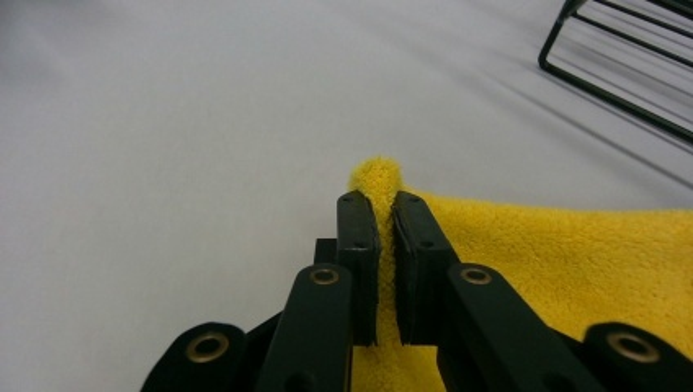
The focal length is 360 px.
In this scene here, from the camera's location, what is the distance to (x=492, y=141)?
0.175 meters

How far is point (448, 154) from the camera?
0.172 meters

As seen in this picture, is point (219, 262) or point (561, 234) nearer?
point (561, 234)

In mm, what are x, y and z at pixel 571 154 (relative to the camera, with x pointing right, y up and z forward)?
(108, 20, 169)

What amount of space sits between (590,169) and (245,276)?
0.536 feet

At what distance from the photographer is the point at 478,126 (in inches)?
7.06

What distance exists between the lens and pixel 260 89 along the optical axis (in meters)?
0.198

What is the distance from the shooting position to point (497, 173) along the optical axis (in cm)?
16.5

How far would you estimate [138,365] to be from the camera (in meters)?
0.131

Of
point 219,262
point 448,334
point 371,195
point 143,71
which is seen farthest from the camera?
point 143,71

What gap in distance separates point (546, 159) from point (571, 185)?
0.053 feet

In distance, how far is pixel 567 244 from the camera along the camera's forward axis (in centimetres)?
11.2

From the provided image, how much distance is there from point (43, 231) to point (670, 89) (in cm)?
31.9

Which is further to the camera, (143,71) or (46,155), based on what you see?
(143,71)

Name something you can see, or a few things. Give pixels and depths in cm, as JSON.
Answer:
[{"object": "yellow cloth", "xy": [572, 262], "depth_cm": 11.0}]

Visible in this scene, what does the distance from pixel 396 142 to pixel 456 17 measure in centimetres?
10.8

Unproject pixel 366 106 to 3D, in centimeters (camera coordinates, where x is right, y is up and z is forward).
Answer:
(1.1, 4.7, 18.9)

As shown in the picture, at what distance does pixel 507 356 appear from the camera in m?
0.049
